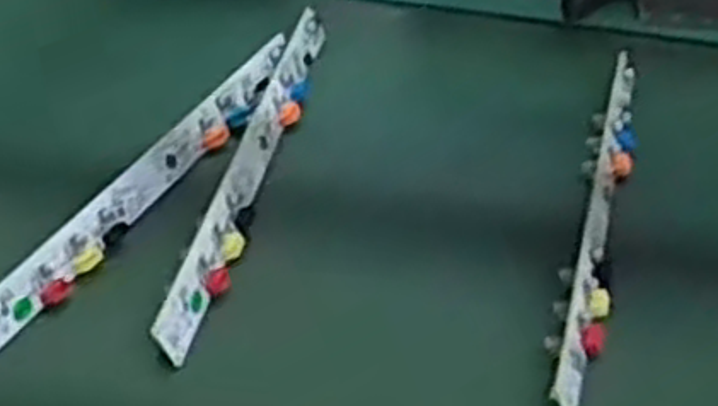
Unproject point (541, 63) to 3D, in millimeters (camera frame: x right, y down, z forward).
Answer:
(114, -87, 794)

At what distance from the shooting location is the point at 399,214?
710mm

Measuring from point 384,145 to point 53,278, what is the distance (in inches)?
10.84

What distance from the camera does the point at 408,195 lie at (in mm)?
718

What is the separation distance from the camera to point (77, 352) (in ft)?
1.712

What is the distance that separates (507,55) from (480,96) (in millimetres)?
55

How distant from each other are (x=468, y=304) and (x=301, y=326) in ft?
0.360

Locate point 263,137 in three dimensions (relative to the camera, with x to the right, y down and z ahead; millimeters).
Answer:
(-50, -34, 653)

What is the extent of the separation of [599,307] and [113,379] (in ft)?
0.726

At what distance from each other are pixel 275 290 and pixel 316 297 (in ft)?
0.092

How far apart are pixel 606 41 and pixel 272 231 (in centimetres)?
24.6

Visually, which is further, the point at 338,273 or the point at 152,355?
the point at 338,273

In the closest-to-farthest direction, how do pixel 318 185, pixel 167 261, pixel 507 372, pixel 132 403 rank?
1. pixel 132 403
2. pixel 167 261
3. pixel 507 372
4. pixel 318 185

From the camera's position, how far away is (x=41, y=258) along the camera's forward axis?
0.556m

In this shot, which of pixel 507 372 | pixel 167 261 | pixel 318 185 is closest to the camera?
pixel 167 261

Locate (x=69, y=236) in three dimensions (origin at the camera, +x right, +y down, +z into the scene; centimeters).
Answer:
(-13.3, 1.5, 57.0)

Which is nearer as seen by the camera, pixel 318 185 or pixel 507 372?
pixel 507 372

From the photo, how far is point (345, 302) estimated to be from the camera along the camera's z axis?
711mm

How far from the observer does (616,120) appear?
0.696 meters

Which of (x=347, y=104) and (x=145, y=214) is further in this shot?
(x=347, y=104)

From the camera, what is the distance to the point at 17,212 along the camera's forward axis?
0.574 m

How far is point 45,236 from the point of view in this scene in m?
0.564

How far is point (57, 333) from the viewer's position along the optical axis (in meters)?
0.529
